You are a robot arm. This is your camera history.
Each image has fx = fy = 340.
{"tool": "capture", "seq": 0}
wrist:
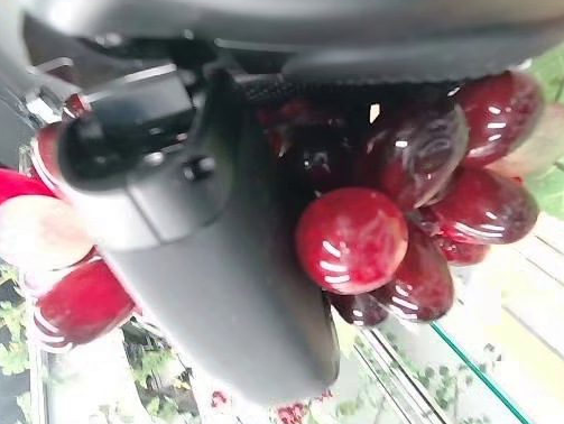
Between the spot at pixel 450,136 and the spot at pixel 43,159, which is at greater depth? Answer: the spot at pixel 43,159
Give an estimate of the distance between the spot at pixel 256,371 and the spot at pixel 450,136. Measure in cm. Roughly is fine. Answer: 7 cm
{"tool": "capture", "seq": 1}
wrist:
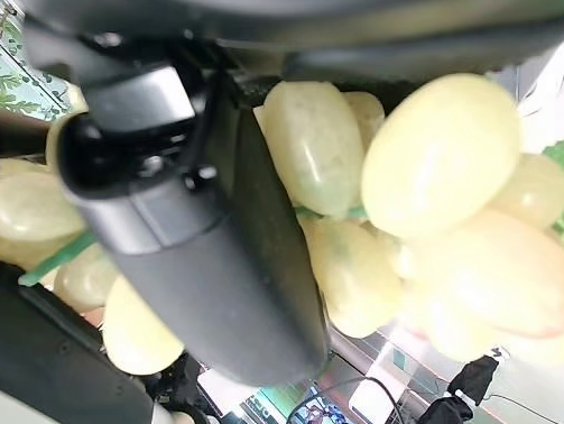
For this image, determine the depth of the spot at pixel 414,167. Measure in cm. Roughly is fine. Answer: 6 cm
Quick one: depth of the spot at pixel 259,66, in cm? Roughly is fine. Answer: 6 cm
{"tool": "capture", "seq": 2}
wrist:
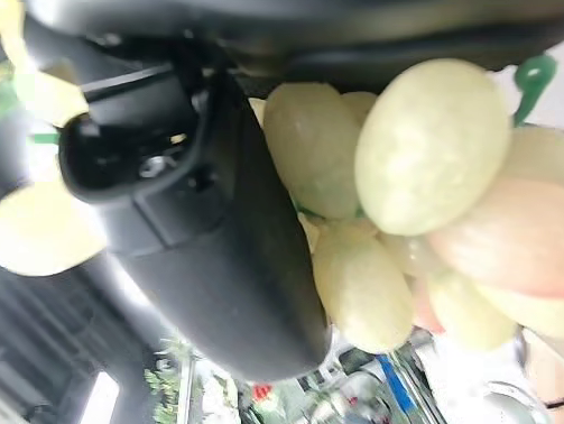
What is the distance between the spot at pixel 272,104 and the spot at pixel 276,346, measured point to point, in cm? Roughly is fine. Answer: 6 cm
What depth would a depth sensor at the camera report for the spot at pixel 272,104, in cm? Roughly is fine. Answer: 8 cm
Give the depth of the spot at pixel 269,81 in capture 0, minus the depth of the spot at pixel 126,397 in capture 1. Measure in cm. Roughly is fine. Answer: -6 cm
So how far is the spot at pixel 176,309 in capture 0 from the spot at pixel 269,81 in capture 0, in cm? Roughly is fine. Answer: 5 cm
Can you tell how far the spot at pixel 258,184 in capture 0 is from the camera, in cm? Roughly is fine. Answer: 6 cm
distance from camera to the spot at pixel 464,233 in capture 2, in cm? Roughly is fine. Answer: 7 cm
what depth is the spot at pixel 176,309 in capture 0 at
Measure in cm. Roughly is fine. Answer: 6 cm
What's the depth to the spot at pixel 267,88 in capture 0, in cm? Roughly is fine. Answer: 7 cm
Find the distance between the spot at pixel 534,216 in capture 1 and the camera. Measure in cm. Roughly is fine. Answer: 8 cm
